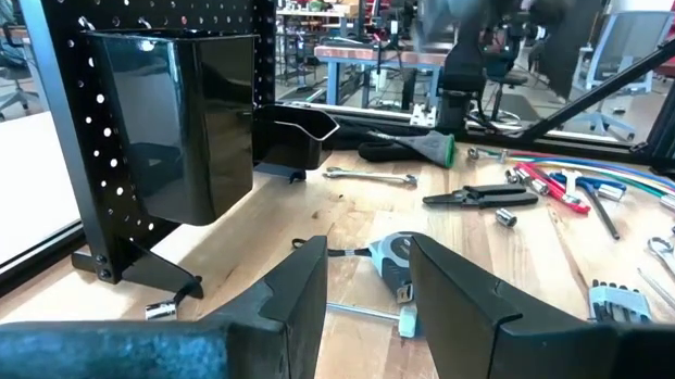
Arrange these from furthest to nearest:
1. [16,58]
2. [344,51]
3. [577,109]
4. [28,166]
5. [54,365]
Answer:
[16,58]
[344,51]
[577,109]
[28,166]
[54,365]

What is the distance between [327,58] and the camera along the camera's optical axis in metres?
2.024

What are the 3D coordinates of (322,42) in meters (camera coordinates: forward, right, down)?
(2.096, -0.090, -0.874)

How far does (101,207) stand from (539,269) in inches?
15.60

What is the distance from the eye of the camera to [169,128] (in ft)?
0.766

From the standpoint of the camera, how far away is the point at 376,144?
59.3 centimetres

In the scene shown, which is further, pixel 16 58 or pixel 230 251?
pixel 16 58

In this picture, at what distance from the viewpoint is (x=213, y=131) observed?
9.70 inches

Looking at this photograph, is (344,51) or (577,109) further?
(344,51)

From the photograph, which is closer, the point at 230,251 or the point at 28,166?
the point at 230,251

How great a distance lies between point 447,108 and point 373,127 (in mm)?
155

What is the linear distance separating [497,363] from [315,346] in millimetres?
43

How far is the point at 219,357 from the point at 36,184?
0.588m

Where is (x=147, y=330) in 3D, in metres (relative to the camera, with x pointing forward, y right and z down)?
(0.035, -0.019, 0.014)

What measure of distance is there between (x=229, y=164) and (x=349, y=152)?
36.3 centimetres

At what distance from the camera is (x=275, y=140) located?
45.0 centimetres

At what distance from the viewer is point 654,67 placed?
58.2 cm

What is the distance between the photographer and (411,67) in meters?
1.907

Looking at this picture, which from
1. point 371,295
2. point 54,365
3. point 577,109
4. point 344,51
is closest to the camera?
point 54,365

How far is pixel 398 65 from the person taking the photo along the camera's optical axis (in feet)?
6.293

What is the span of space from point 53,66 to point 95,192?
8.7cm

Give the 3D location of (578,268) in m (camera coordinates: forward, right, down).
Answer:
(0.355, 0.248, 0.082)

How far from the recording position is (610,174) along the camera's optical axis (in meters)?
0.569
